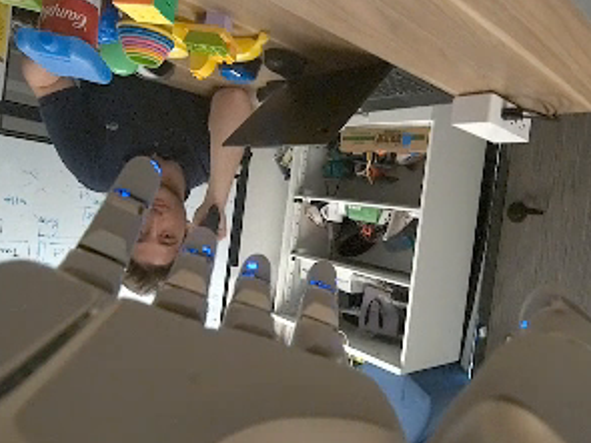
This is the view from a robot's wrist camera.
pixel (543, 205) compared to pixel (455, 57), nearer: Pixel (455, 57).
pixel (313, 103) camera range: 0.72 meters.
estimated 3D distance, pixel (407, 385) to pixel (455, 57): 1.19 meters.
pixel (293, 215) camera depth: 2.12 meters.
